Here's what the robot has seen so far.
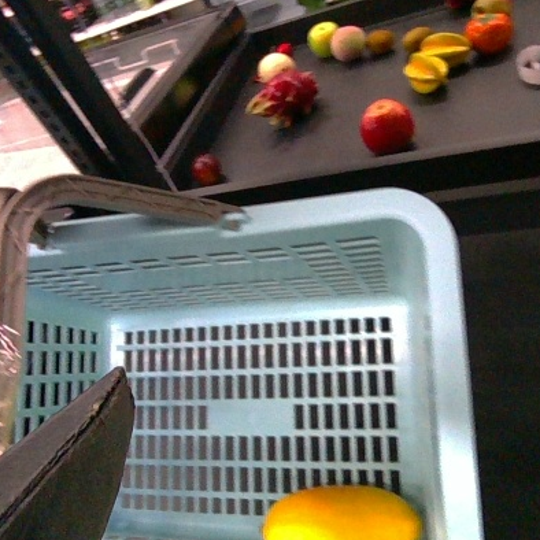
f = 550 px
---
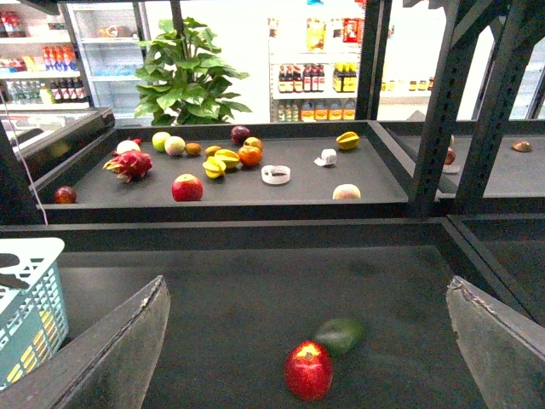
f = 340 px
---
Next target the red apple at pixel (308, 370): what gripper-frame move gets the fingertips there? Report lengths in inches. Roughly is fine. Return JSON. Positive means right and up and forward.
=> {"right_in": 2, "up_in": -15, "forward_in": 9}
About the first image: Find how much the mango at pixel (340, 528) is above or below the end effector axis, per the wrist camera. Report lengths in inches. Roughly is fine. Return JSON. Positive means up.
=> {"up_in": -12}
